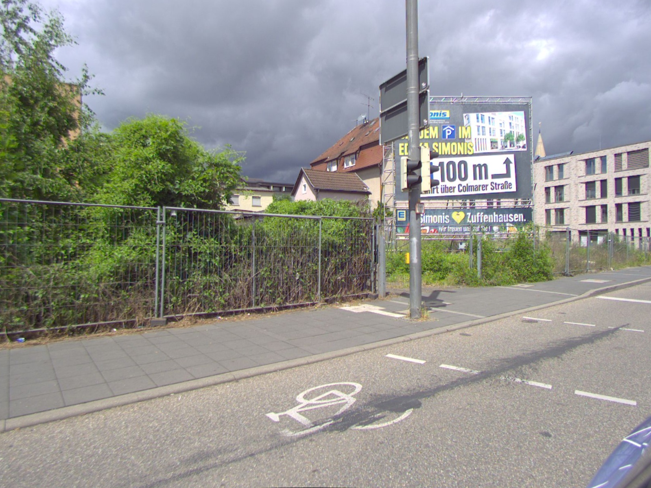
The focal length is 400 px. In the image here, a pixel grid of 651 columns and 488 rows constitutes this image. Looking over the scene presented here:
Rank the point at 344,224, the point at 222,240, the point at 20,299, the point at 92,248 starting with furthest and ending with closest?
the point at 344,224, the point at 222,240, the point at 92,248, the point at 20,299

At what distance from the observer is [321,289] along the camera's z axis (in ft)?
30.1

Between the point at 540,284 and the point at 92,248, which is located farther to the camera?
the point at 540,284

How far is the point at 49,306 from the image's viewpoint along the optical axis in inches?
231

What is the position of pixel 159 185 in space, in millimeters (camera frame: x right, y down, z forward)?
(-3058, -1041, 7310)

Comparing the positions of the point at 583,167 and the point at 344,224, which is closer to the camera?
the point at 344,224

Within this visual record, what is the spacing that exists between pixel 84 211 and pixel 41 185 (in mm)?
855

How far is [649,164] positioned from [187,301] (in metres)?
64.5

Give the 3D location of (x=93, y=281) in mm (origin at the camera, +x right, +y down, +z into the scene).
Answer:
(-3666, 565, 6266)

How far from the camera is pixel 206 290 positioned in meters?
7.29

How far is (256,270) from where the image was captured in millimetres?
8061

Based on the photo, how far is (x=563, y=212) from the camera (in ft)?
230

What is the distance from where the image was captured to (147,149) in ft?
25.2

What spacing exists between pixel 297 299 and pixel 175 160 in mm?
3699

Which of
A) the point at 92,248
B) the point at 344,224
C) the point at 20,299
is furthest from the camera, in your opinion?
the point at 344,224

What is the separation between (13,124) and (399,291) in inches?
375

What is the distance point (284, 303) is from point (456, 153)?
12.1 m

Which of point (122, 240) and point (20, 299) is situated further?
point (122, 240)

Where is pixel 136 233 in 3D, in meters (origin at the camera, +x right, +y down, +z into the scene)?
(-3.37, -0.18, 7.08)

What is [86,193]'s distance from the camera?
25.2ft

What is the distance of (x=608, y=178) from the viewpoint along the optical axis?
5739 cm

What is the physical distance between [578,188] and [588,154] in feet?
15.3

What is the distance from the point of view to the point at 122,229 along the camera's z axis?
7746mm
